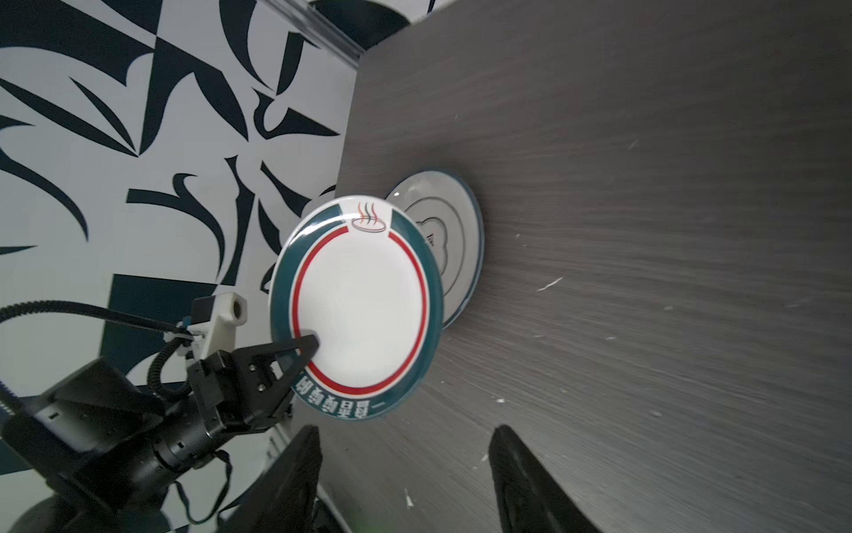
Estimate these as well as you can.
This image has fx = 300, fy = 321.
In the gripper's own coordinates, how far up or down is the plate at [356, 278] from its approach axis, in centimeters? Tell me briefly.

You'd move 5.8 centimetres down.

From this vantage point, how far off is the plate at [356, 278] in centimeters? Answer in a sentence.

Seen from the camera, the plate at [356, 278] lies at a depth of 30.7 centimetres.

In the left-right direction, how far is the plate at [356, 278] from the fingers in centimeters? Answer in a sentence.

The off-center distance of the plate at [356, 278] from the gripper centerline is 4.9 centimetres left.

